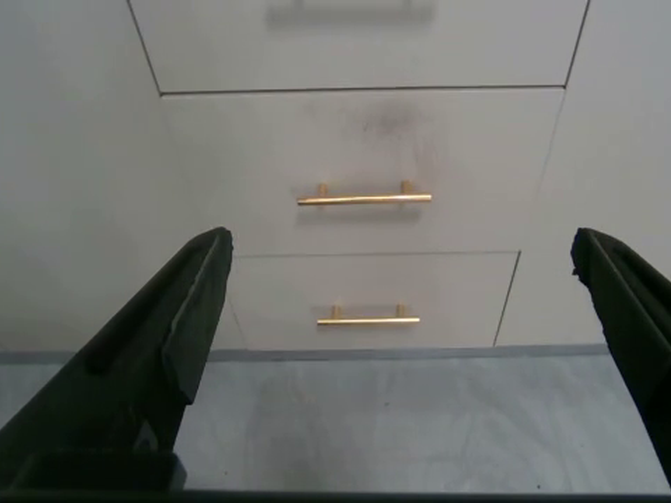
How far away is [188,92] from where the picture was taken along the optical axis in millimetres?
423

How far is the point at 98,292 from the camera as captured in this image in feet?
2.017

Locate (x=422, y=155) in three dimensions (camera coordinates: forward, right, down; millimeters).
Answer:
(450, 87, -95)

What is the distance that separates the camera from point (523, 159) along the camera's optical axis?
45.0 cm

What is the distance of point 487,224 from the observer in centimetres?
50.9

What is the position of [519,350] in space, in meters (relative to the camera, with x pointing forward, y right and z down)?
(0.752, 0.310, 0.166)

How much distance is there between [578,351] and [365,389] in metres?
0.365

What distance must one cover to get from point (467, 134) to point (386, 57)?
0.354 feet

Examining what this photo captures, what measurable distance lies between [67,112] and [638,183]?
0.571 metres

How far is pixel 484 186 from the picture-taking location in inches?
18.63

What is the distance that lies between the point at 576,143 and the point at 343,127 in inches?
9.05

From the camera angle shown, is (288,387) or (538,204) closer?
(538,204)

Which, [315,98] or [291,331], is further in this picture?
[291,331]

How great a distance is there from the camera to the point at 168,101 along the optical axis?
42.7cm

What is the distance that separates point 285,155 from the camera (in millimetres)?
458

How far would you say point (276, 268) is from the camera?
0.569 meters

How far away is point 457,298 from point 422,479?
0.263 meters

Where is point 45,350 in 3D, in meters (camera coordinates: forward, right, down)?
(0.705, -0.422, 0.144)

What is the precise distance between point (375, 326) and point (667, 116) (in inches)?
16.25

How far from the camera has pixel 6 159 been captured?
479 millimetres

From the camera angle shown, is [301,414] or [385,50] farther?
[301,414]
